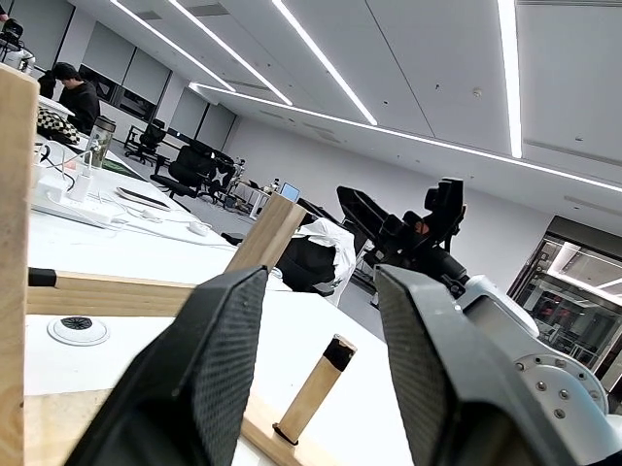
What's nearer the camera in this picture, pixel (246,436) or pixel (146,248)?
pixel (246,436)

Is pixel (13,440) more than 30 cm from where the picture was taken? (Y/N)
N

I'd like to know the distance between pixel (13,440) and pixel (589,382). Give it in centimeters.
33.8

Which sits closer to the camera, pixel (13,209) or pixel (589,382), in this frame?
pixel (13,209)

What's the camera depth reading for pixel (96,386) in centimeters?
27.5

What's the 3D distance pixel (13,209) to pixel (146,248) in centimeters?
56.8

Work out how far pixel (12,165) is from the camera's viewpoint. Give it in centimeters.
12.5

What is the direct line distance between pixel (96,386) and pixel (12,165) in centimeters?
23.3

